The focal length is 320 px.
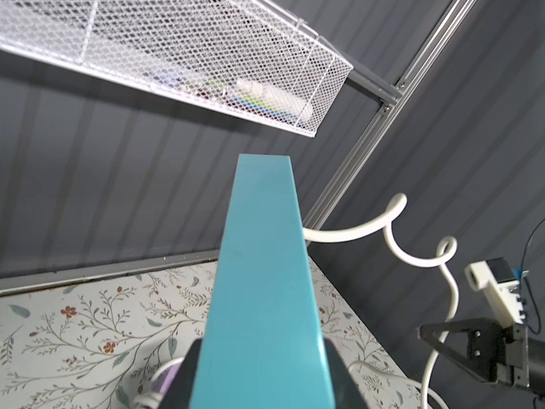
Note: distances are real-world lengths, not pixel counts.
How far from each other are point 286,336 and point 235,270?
2.8cm

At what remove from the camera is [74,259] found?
1.680 feet

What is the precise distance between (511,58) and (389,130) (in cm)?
26.5

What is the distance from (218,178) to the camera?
59.3 cm

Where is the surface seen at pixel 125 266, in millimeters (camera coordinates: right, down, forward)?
(-259, 100, 559)

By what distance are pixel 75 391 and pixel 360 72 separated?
0.650 m

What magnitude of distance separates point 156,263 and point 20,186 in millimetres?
265

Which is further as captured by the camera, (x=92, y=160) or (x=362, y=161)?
(x=362, y=161)

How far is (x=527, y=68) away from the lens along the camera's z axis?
62.1cm

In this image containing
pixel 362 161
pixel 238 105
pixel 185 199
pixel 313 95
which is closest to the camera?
pixel 238 105

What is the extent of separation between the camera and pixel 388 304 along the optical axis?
0.807 m

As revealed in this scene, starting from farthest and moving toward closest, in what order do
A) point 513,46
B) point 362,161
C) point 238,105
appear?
1. point 362,161
2. point 513,46
3. point 238,105

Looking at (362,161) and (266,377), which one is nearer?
(266,377)

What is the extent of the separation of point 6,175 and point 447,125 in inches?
31.41

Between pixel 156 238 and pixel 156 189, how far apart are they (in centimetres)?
11.5

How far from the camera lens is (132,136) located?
431 millimetres

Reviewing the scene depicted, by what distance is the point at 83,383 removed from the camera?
0.400m

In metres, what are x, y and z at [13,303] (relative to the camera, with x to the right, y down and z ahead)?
(-0.342, 0.121, 0.418)

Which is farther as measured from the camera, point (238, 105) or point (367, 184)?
point (367, 184)

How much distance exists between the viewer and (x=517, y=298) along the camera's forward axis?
427 mm

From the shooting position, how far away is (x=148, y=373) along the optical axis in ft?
1.482

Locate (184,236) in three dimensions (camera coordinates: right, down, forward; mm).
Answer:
(-179, 59, 646)

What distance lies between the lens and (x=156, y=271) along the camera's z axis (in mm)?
582
